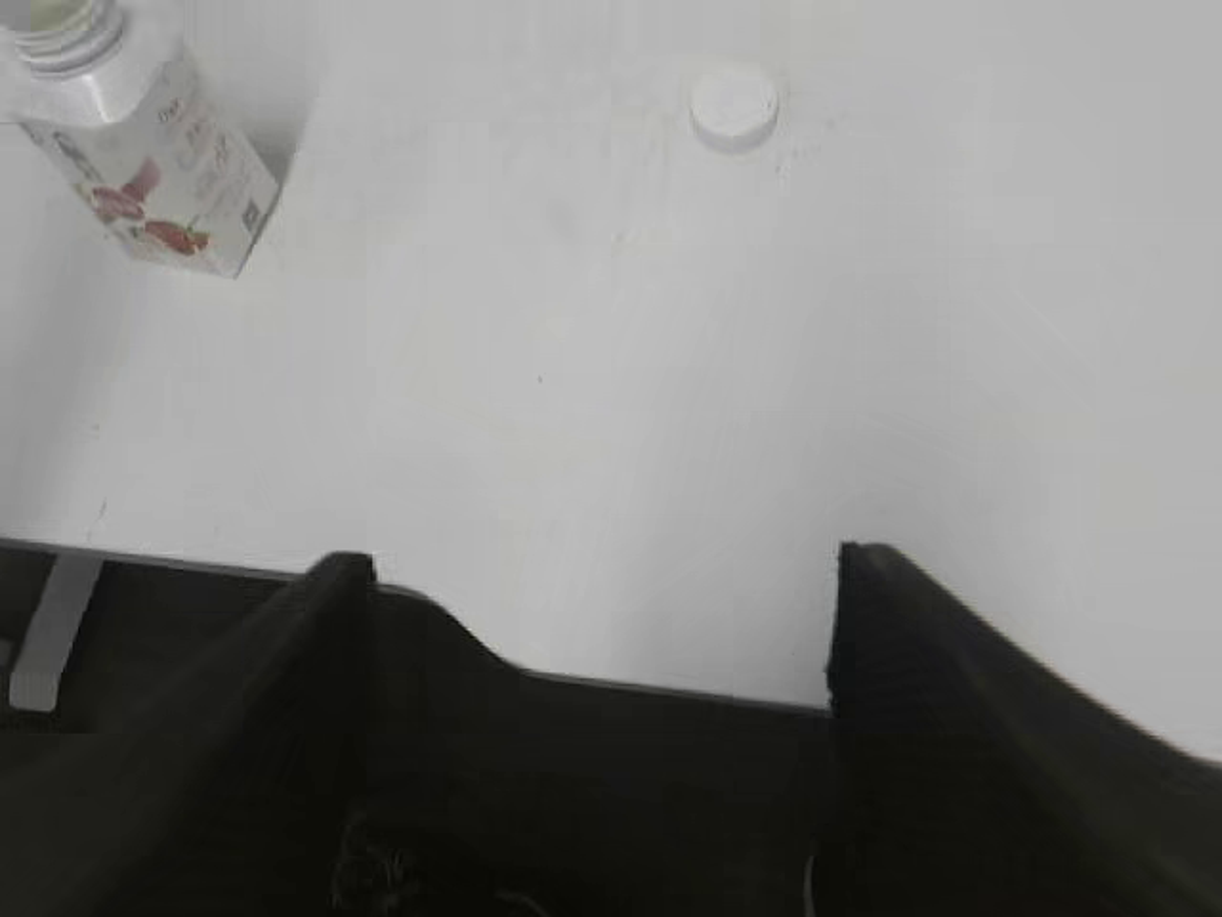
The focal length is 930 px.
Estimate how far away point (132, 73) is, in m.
0.338
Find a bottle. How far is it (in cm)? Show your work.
Pixel: (104, 85)
Endpoints: (70, 180), (198, 68)
Size in the image = √((198 - 70)² + (180 - 68)²) = 170 px
Physical size ≈ 6.5 cm
Depth = focal length × physical size / size in the image = 930 × 6.5 / 170 = 35.6 cm
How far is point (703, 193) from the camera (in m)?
0.421
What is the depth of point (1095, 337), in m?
0.376
